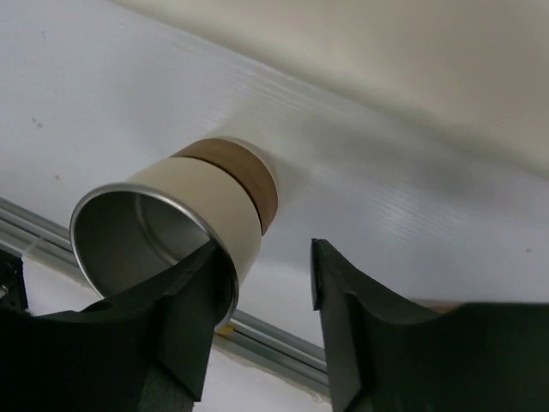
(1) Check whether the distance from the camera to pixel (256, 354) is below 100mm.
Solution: No.
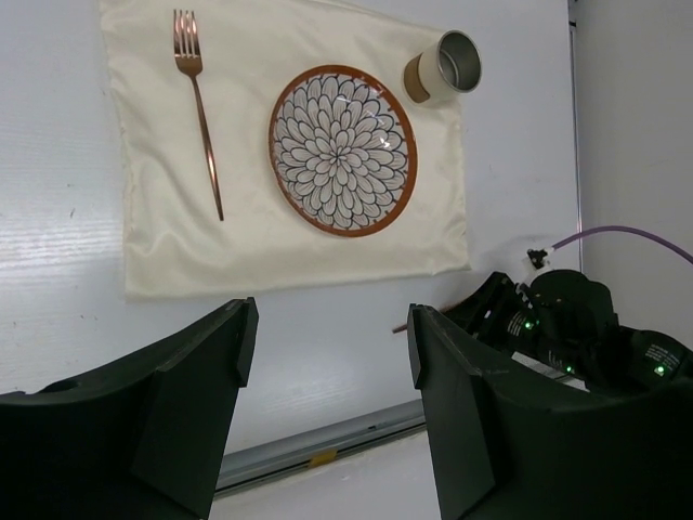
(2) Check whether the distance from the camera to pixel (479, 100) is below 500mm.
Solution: No.
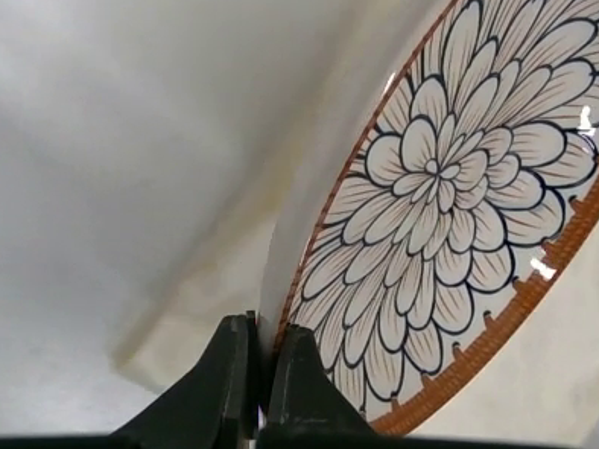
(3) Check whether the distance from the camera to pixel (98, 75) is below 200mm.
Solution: No.
